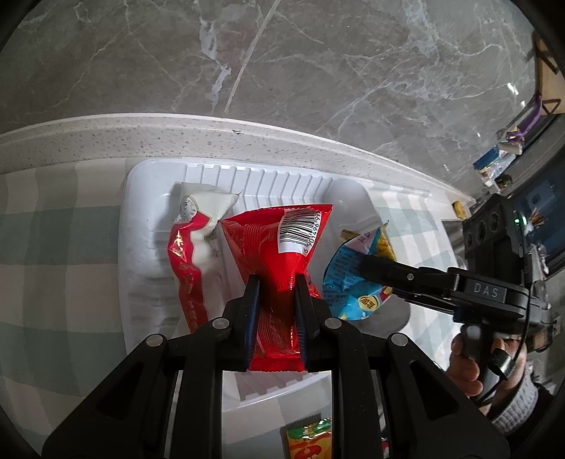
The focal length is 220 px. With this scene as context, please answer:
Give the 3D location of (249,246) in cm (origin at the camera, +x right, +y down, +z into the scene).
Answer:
(-1.5, 1.1, 11.9)

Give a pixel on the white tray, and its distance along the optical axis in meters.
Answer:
[141,247], 0.143 meters

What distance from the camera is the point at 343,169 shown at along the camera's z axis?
0.898ft

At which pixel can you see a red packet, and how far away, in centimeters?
(283, 254), 11.0 centimeters

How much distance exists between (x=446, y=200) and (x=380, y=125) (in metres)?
0.548

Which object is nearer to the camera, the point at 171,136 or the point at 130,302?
the point at 130,302

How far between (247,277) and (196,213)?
6.1 centimetres

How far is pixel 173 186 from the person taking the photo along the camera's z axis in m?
0.177

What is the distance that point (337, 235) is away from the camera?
25.1 centimetres

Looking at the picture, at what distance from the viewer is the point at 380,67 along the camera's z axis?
0.148 metres

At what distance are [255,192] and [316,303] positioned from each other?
0.500 ft

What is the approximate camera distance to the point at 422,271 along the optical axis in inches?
4.90

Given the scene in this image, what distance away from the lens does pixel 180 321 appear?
141mm

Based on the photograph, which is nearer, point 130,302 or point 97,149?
point 130,302

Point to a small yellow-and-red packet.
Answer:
[311,441]

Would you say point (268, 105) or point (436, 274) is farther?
point (268, 105)

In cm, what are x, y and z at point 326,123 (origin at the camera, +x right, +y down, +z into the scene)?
(5.4, -11.1, 21.2)

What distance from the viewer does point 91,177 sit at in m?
0.143

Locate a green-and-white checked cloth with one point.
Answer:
(53, 247)

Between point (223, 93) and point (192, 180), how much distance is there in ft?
0.266

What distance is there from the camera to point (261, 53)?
0.126 metres

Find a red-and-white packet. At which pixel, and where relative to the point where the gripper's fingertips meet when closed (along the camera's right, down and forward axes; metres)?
(191,254), offset (-0.055, -0.017, 0.003)
